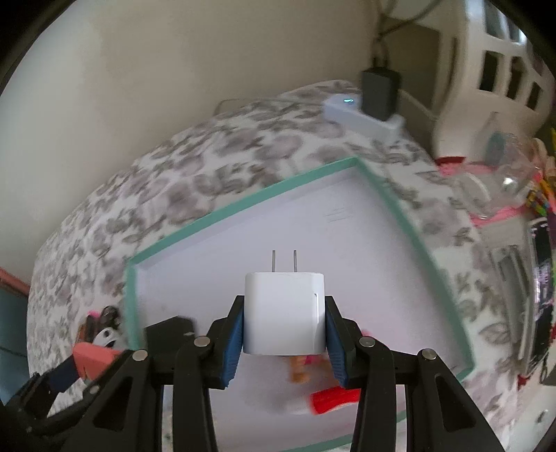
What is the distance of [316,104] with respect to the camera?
307 millimetres

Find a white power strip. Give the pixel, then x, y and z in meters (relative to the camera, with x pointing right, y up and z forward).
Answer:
(361, 118), at (0.106, 0.168, 0.235)

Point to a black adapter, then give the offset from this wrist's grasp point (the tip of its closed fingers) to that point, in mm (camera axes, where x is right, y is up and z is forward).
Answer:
(378,92), offset (114, 216, 57)

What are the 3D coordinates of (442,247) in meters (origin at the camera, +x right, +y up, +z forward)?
(0.160, -0.003, 0.170)

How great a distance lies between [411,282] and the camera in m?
0.164

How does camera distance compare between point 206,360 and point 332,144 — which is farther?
point 332,144

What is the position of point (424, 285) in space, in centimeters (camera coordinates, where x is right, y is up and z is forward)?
(12.7, -3.6, 15.7)

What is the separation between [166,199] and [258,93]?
11.41 inches

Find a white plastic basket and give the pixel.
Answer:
(493, 70)

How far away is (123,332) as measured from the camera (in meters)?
0.208

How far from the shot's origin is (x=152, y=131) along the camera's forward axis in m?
0.365

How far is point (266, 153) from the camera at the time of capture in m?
0.271

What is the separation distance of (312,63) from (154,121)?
14.13 inches

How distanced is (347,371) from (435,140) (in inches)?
11.99

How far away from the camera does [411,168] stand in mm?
216

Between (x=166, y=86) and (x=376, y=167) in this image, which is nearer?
(x=376, y=167)

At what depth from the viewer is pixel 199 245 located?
9.00 inches

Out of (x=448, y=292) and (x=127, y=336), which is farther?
(x=127, y=336)

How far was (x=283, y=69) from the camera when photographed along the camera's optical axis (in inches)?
12.93

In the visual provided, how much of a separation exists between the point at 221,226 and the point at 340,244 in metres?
0.125
